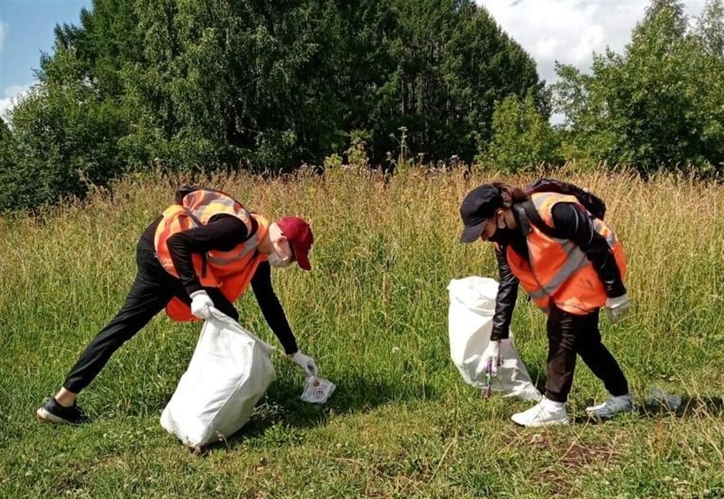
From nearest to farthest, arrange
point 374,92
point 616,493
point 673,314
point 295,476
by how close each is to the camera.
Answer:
point 616,493, point 295,476, point 673,314, point 374,92

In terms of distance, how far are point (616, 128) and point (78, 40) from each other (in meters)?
28.4

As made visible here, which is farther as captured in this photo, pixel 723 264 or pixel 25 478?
pixel 723 264

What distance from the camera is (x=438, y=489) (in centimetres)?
271

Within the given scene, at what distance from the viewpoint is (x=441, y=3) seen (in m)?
33.3

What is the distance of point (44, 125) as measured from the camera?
14148 mm

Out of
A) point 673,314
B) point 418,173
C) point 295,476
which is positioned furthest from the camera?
point 418,173

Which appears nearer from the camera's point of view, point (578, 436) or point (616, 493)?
point (616, 493)

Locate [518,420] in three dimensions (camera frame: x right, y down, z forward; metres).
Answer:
(0.87, 0.95, 3.43)

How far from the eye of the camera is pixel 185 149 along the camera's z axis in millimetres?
21297

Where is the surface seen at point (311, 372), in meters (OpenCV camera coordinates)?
(-0.33, 0.80, 4.03)

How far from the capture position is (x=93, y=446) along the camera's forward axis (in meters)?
3.46

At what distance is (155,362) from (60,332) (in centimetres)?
143

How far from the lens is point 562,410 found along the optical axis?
3.40 metres

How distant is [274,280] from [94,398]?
67.9 inches

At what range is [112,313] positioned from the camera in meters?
5.36

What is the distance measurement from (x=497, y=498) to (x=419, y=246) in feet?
10.3

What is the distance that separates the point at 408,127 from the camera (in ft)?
106

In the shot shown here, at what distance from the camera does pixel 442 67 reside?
108 ft

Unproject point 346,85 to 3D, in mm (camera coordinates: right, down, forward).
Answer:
(-813, -8401, 31703)

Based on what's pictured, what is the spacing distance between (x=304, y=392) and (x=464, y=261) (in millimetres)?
2205

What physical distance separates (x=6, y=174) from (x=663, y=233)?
46.3 feet

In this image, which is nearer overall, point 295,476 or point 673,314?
point 295,476
